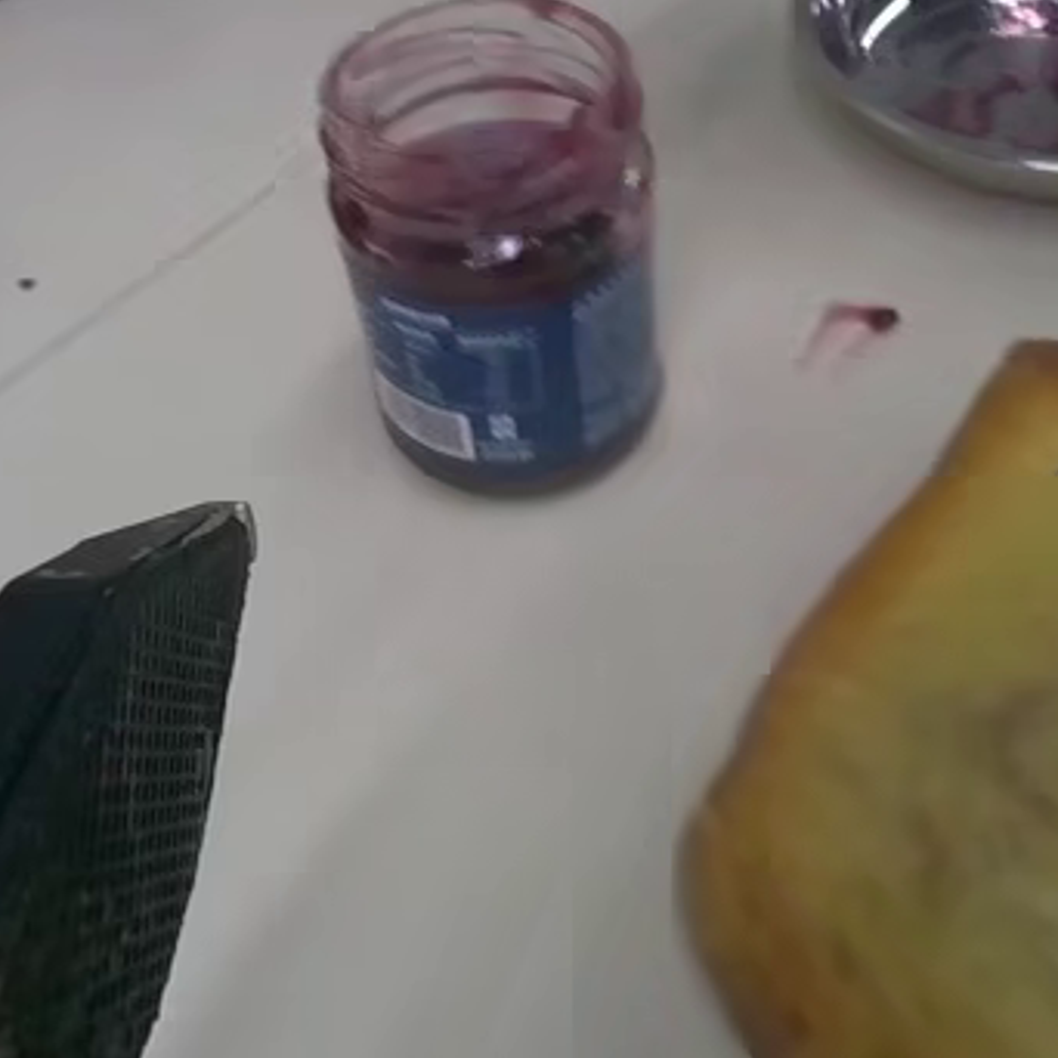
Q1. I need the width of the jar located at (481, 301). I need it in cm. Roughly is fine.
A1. 5cm

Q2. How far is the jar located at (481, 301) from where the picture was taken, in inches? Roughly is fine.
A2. That's 8in.

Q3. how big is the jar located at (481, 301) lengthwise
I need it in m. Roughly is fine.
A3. around 0.09m

